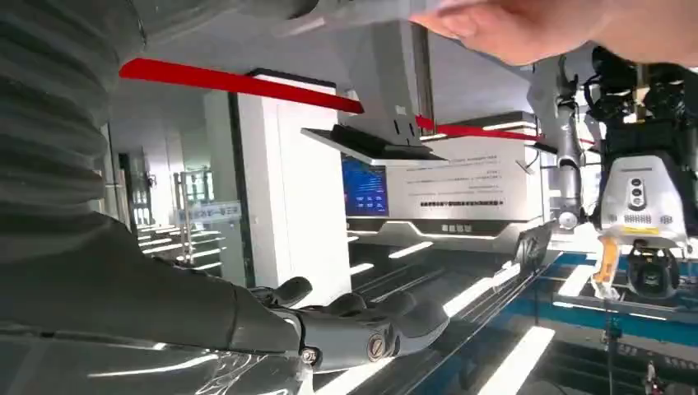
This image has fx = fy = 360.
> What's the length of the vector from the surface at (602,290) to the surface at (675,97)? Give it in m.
0.864
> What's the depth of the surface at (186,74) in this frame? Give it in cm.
85.2
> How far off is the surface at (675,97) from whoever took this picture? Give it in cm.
139.7
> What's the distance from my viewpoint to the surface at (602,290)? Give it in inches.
63.9
